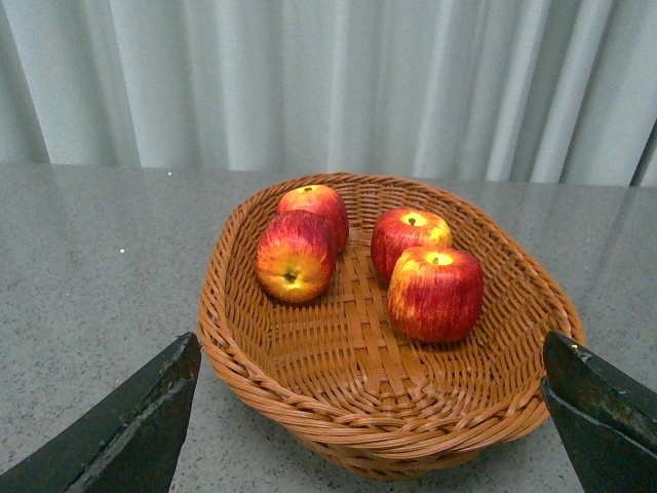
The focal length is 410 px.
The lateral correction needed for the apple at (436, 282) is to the right.
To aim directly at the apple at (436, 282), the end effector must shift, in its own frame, down.
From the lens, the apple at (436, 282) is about 11 in away.
